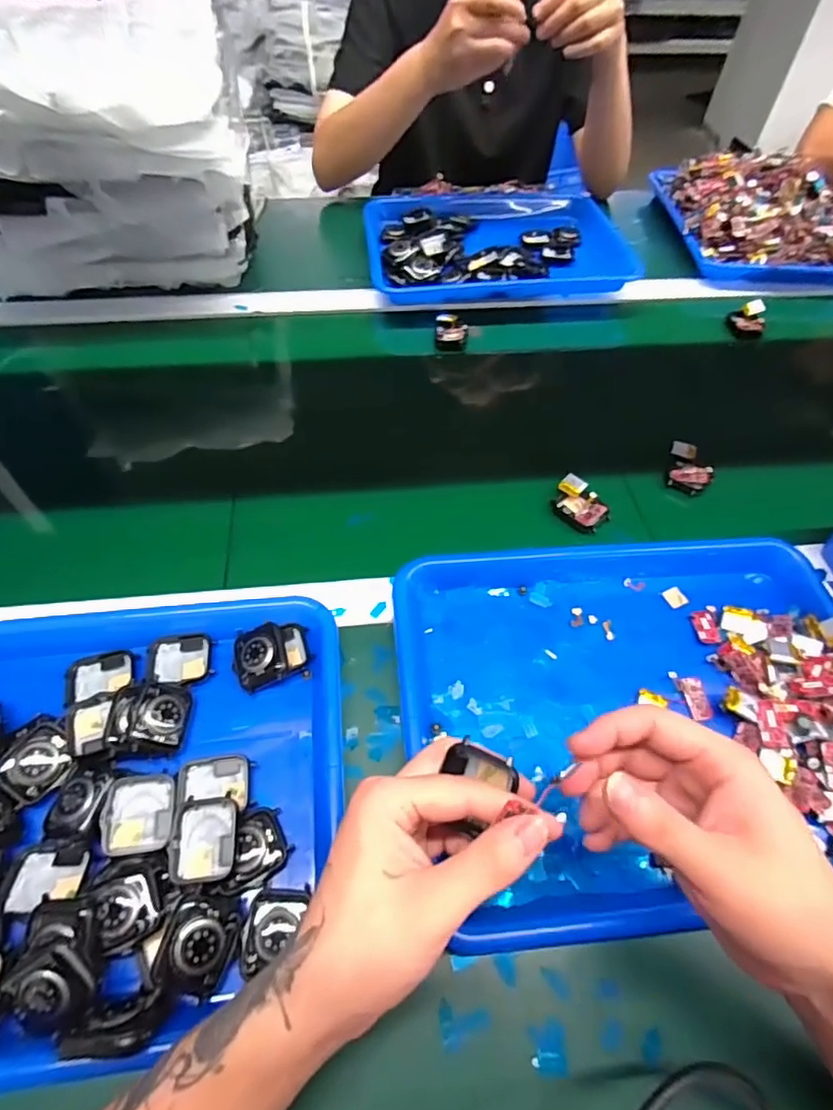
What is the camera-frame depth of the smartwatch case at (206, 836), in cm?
31.9
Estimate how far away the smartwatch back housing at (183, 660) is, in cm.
40.1
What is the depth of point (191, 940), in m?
0.28
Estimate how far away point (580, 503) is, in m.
0.49
